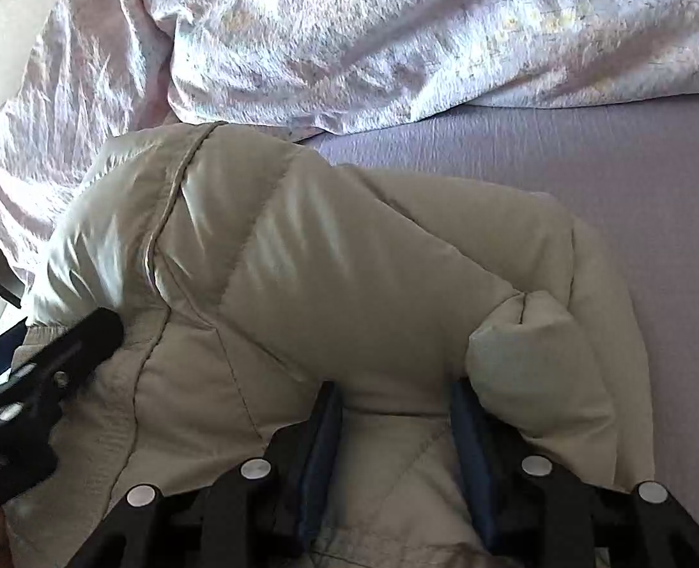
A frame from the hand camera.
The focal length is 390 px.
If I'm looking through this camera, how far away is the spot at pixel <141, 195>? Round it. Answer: The camera is 0.12 m from the spot at pixel <141, 195>.
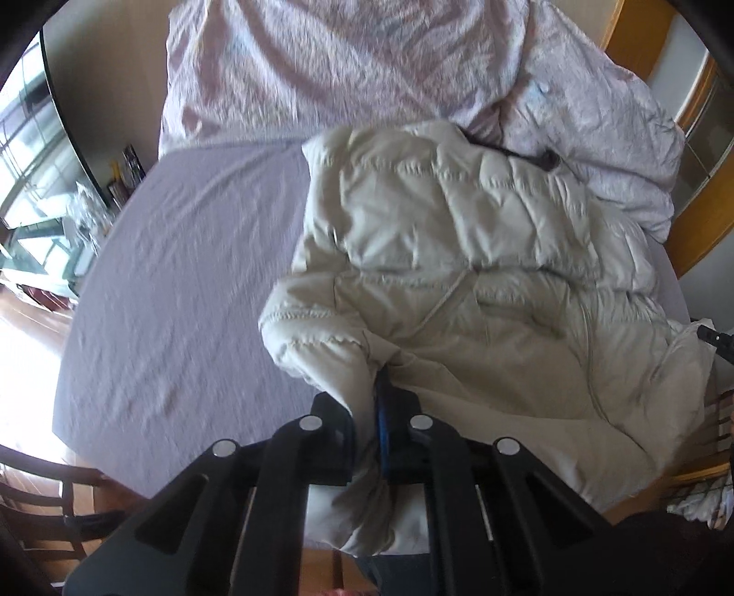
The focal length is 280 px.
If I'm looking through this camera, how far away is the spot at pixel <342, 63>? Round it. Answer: The camera is 0.29 m from the spot at pixel <342, 63>.
